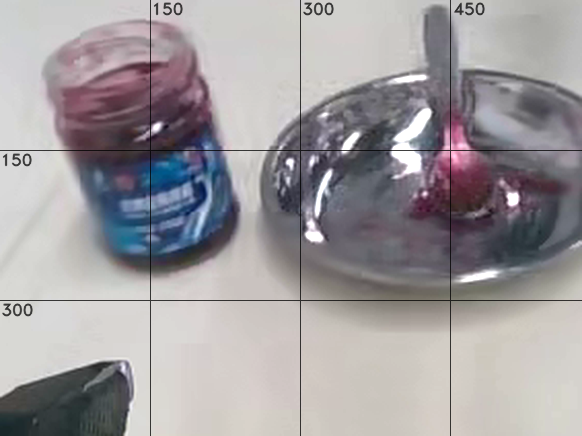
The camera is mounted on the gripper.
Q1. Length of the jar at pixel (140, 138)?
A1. 3.5 inches

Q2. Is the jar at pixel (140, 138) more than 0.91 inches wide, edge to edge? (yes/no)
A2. Yes

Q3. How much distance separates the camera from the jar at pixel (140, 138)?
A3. 10.9 inches

